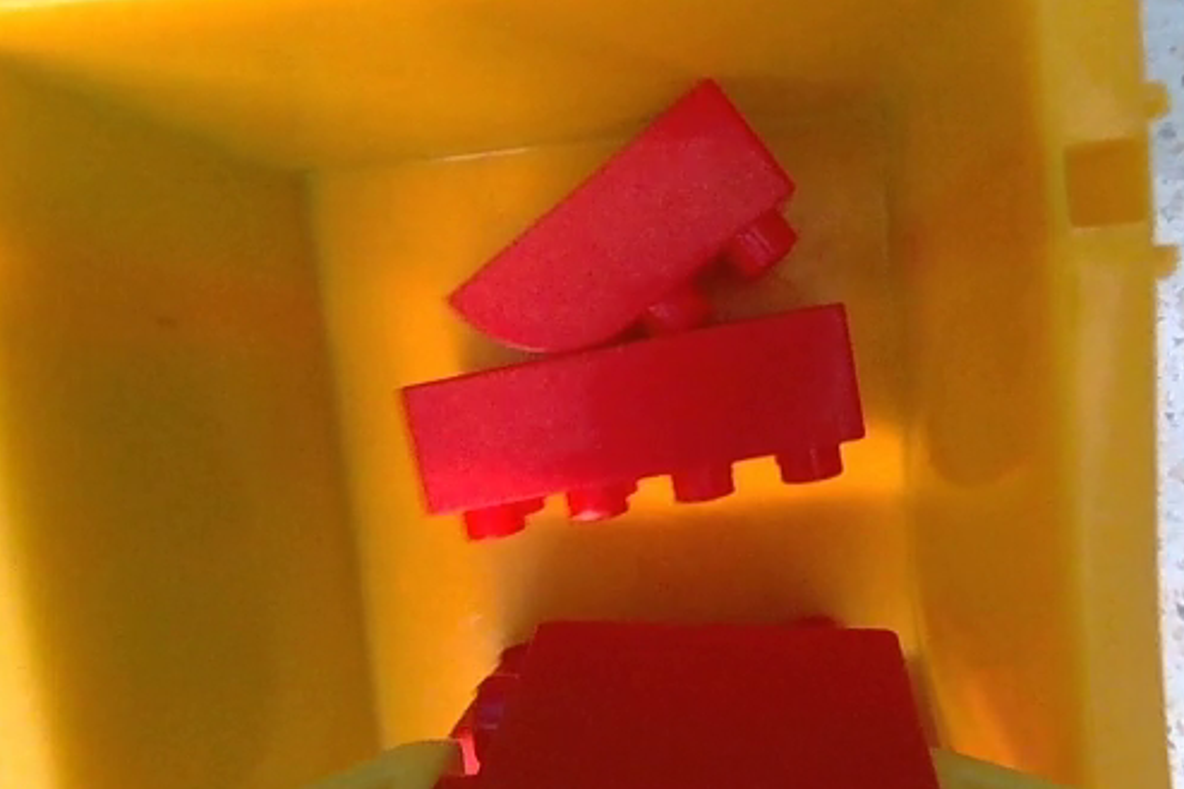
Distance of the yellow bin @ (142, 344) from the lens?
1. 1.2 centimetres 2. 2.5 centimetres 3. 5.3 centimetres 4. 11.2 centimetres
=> 4
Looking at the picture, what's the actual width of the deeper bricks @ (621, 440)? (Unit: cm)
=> 1.9 centimetres
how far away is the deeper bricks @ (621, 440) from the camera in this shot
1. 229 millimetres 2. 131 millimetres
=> 2
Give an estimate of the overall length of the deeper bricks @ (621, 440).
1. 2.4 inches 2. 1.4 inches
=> 1
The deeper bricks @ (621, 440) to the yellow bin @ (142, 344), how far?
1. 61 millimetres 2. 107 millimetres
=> 1
